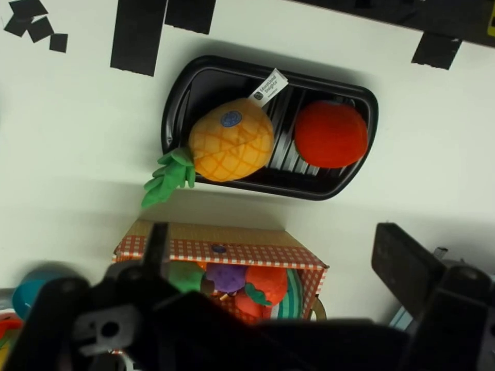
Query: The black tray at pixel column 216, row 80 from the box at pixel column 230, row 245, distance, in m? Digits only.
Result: 0.207
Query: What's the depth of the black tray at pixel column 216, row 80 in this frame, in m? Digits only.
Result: 0.437
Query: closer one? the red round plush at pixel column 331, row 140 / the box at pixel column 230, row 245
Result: red round plush
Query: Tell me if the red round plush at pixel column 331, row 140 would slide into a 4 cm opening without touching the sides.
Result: no
